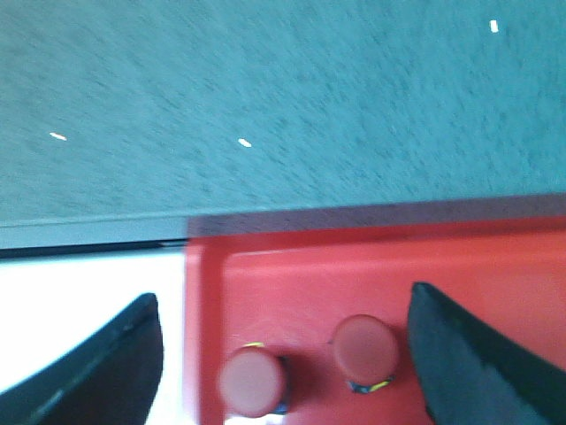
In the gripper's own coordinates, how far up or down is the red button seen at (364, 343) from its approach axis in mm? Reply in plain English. 90 mm down in the tool frame.
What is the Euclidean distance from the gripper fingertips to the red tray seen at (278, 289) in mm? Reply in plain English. Looks like 226 mm.
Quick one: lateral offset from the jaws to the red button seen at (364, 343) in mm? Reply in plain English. 44 mm to the right.
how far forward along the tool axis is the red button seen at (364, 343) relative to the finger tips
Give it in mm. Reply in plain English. Still 106 mm.
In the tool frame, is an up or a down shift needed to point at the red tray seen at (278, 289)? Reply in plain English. It's down in the gripper's frame.
